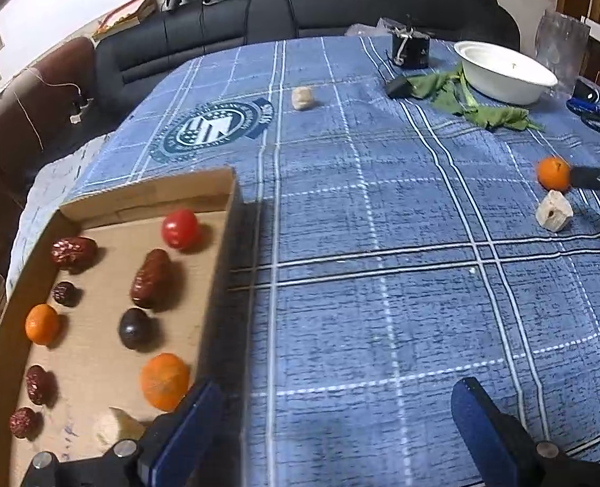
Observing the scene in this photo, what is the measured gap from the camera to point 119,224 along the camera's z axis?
0.271 meters

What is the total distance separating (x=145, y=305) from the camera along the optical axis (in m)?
0.194

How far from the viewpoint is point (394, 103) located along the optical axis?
339 mm

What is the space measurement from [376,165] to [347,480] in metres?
0.235

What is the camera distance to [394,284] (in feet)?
0.640

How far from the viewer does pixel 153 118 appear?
41.3 centimetres

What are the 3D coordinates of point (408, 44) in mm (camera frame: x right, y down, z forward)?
(141, -290, 385)

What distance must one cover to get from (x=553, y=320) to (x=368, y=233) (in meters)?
0.142

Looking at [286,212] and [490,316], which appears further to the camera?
[286,212]

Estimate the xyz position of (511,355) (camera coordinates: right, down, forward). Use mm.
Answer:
(122, 62, 152)

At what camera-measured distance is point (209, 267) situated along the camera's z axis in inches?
8.75

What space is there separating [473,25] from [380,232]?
1.234 meters

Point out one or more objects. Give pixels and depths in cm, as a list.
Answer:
- box [221,265]: 18.8 cm

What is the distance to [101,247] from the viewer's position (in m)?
0.256

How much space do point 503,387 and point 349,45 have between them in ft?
1.840

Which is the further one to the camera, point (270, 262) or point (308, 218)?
point (308, 218)

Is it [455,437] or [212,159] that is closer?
[455,437]

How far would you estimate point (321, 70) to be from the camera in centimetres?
43.3
